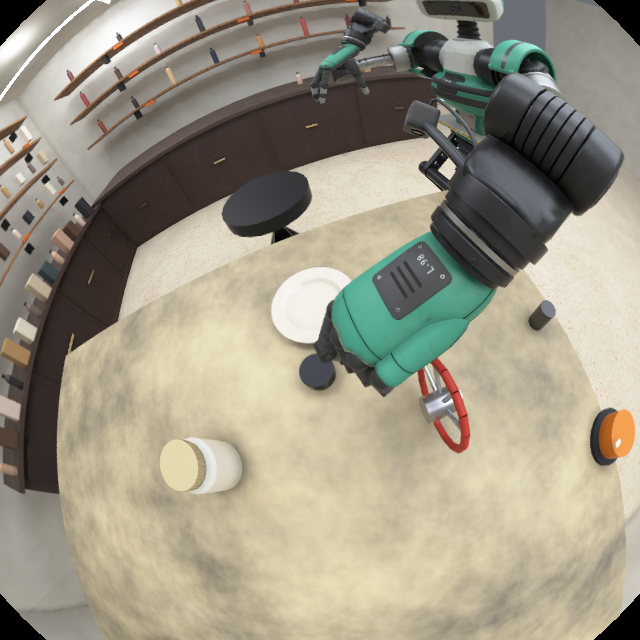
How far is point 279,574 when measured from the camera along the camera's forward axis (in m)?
0.25

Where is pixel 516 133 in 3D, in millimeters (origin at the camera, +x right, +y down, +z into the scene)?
(93, -88, 70)

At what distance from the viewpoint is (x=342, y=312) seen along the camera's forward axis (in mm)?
162

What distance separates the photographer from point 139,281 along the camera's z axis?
85.54 inches

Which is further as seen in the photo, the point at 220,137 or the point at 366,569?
the point at 220,137

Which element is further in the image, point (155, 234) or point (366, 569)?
point (155, 234)

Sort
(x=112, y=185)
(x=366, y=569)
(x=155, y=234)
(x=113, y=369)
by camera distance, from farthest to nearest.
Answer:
(x=155, y=234), (x=112, y=185), (x=113, y=369), (x=366, y=569)

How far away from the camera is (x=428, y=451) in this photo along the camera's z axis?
303 millimetres

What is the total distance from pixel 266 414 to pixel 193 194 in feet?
9.14

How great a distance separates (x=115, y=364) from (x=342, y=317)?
676 millimetres

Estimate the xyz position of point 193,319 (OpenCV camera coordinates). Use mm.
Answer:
(-281, -1, 516)

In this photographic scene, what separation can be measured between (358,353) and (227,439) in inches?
13.26

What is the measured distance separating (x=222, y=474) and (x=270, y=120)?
8.887ft

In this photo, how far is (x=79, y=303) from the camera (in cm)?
149.8

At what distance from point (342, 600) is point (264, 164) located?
3004mm

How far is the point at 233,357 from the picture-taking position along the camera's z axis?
446 millimetres

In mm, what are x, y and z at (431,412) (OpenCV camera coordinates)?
(122, 101, 246)

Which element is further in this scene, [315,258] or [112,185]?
[112,185]

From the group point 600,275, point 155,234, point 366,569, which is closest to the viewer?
point 366,569

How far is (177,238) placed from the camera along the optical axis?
234.1 centimetres

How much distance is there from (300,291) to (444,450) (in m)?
0.37

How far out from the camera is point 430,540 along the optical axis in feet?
0.77

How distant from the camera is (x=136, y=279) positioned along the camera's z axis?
7.255 feet
